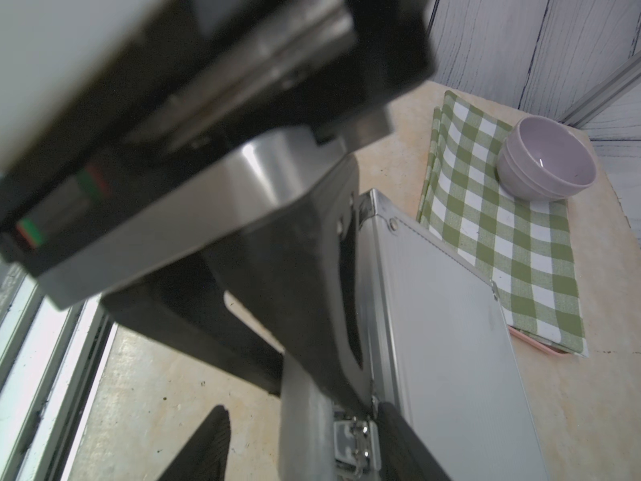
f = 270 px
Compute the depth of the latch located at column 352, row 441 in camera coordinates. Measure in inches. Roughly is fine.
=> ~3in
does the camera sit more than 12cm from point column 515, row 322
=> yes
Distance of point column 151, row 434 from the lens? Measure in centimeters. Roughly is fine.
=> ~18cm
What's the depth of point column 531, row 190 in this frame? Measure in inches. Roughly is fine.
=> ~14in
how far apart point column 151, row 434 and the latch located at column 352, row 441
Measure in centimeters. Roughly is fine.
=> ~18cm
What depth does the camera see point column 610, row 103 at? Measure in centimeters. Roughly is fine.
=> ~54cm
